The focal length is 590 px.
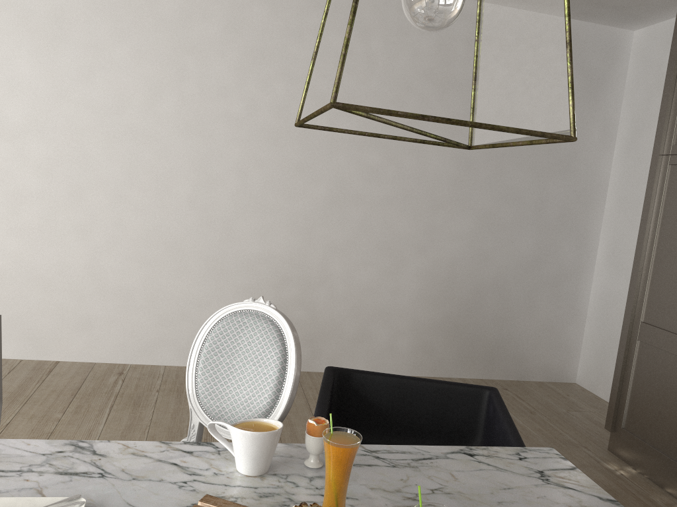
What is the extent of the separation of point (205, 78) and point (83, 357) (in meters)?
1.74

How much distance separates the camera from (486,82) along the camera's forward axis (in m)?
0.94

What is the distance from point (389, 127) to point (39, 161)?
1.99m

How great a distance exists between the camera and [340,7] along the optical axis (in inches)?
134

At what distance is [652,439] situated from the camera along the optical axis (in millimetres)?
2683

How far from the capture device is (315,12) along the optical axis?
3374mm

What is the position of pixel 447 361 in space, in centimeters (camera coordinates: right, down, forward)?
(71, 71, 385)

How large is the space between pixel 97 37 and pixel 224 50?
0.67 meters

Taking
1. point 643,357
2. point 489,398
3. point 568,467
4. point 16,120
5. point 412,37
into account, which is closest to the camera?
point 568,467

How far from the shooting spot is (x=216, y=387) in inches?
66.0

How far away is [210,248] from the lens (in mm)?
3440

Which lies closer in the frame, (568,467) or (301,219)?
(568,467)

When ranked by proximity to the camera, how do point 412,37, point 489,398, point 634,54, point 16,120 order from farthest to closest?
point 634,54 > point 412,37 > point 16,120 > point 489,398

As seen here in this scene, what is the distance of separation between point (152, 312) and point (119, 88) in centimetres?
127

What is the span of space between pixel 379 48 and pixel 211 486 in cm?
292

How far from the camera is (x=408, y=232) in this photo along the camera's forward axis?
3671 millimetres

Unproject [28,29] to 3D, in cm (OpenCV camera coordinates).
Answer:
(-163, -118, 309)

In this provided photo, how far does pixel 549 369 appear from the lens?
13.2 ft

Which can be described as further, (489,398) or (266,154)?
(266,154)

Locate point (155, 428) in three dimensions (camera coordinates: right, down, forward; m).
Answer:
(-0.83, 0.79, 2.64)

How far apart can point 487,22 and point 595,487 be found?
1019mm

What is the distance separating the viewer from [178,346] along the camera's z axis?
348cm
